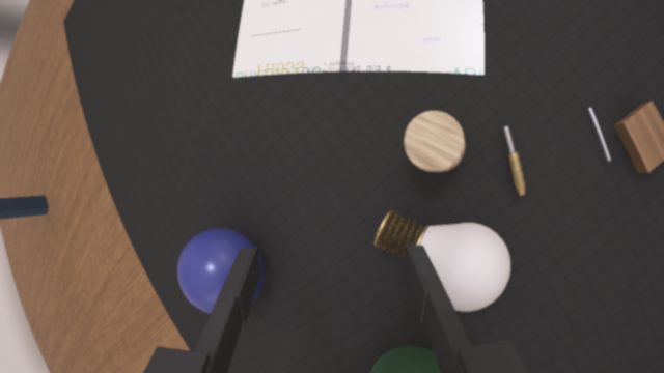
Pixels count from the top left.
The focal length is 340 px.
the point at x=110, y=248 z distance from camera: 1.49 meters
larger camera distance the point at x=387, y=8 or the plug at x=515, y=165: the point at x=387, y=8
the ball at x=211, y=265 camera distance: 0.22 meters
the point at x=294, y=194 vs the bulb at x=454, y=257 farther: the point at x=294, y=194
